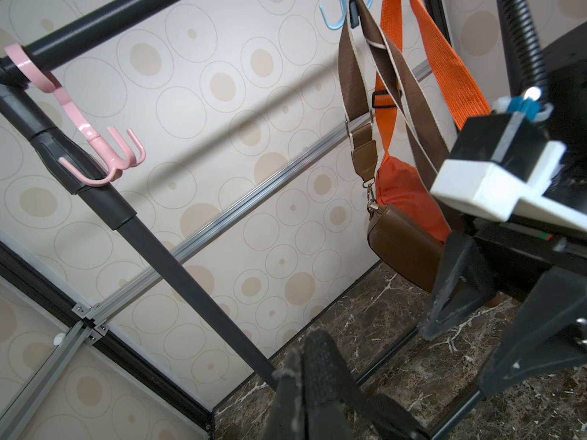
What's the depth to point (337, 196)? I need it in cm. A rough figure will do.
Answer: approx. 76 centimetres
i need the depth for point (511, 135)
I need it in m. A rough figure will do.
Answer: approx. 0.10 metres
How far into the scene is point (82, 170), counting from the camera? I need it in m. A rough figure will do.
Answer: approx. 0.23 metres
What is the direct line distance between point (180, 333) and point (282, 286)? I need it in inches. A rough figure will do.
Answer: approx. 12 inches
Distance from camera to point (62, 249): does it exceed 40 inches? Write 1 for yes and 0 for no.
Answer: 0
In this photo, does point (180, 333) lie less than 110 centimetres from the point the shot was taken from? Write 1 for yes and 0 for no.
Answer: 1
